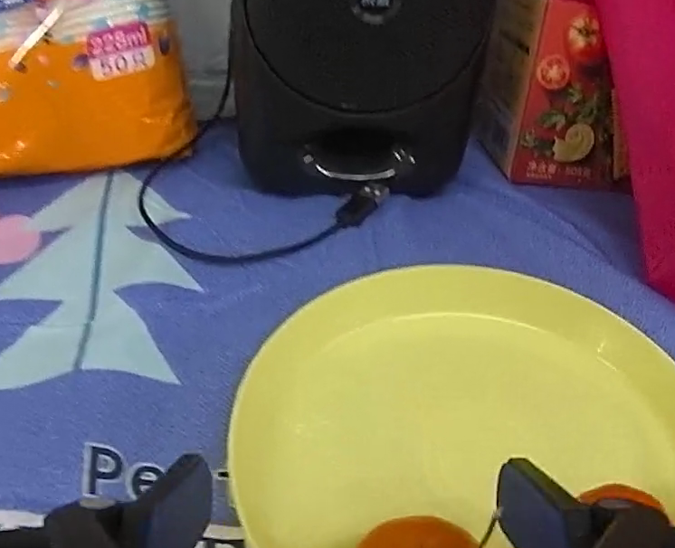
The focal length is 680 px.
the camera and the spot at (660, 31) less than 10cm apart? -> No
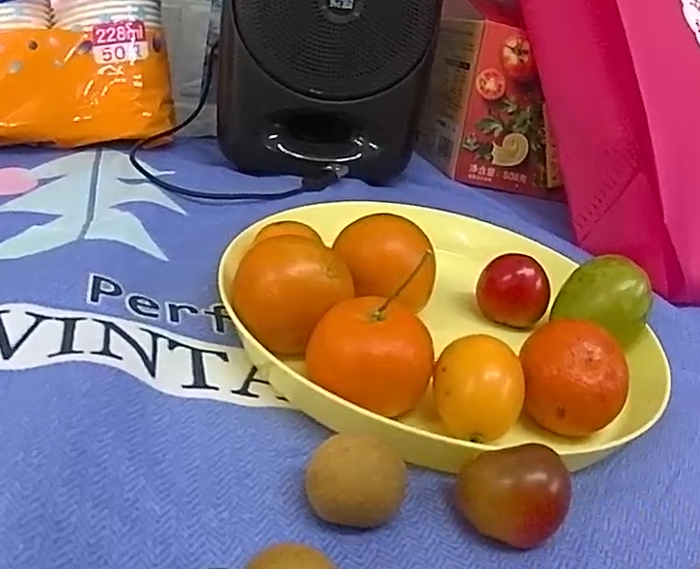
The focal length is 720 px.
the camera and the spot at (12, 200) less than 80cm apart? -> Yes
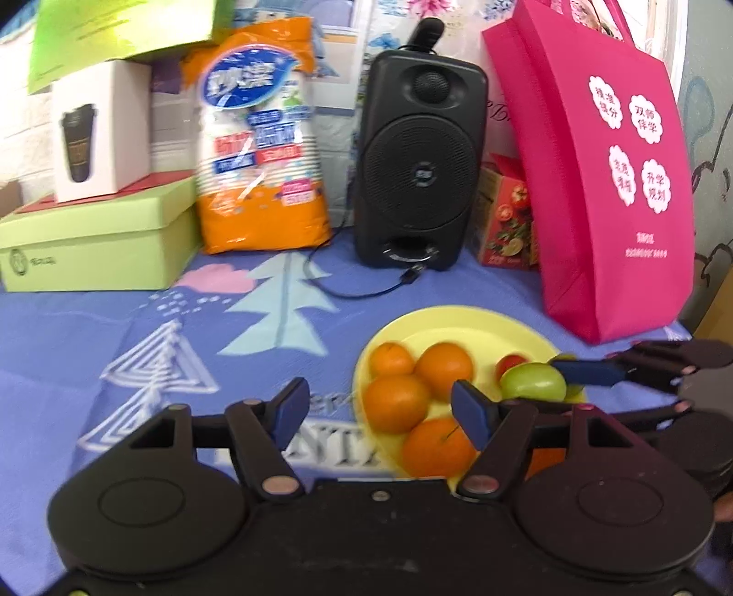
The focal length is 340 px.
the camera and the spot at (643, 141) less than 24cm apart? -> No
